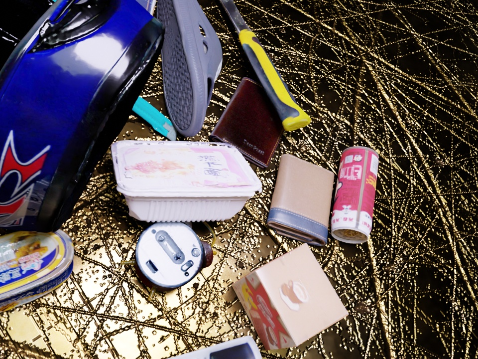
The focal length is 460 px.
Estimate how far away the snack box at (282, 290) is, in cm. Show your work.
Edges: (251, 322), (327, 278)
Physical size ~ 10.6 cm
Apparent size = sqrt((327 - 251)**2 + (322 - 278)**2) = 88 px
Depth = focal length * physical size / apparent size = 460 * 10.6 / 88 = 55.4 cm
